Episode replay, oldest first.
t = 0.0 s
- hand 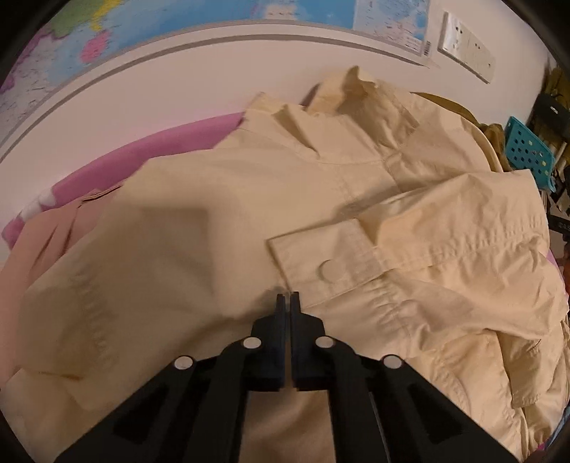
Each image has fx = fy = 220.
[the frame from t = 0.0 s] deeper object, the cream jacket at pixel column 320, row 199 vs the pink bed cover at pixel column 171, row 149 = pink bed cover
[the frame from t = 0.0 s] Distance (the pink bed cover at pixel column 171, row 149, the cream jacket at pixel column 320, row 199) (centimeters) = 16.2
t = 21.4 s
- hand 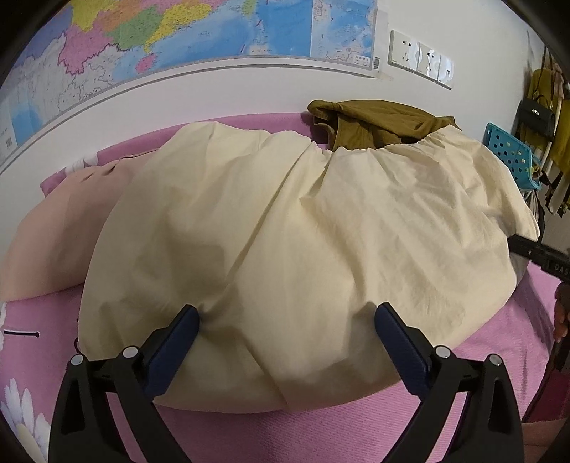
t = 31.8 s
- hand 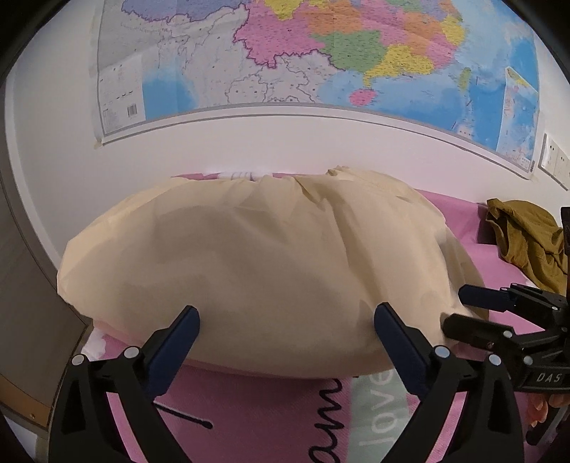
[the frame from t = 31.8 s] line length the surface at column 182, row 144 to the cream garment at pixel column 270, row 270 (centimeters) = 30.1
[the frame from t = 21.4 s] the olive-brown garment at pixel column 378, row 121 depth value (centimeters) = 28.4
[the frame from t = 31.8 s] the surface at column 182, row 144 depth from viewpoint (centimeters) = 30.7
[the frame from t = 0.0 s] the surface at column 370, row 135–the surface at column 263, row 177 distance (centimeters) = 12.6
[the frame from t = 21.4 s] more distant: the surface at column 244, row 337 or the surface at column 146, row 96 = surface at column 146, row 96
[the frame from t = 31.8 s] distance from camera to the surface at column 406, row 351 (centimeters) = 7.1
